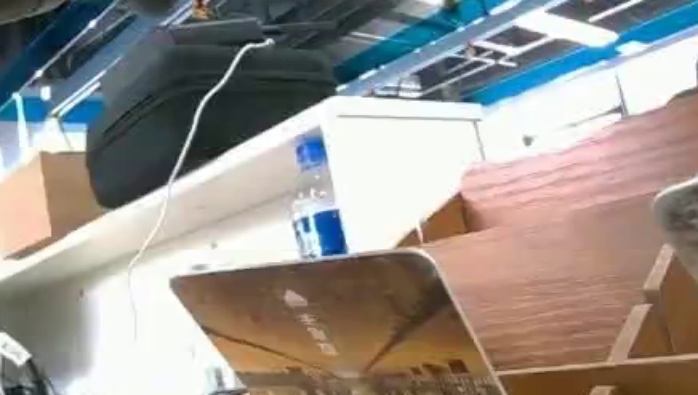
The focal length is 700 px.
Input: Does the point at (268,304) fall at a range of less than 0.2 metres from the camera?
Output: yes
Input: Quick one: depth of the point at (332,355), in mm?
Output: 115 millimetres
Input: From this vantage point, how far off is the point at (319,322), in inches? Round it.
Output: 4 inches
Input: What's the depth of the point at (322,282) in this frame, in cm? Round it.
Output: 10 centimetres
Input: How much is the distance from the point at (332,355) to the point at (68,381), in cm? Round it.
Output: 134 centimetres
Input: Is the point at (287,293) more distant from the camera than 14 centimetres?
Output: no
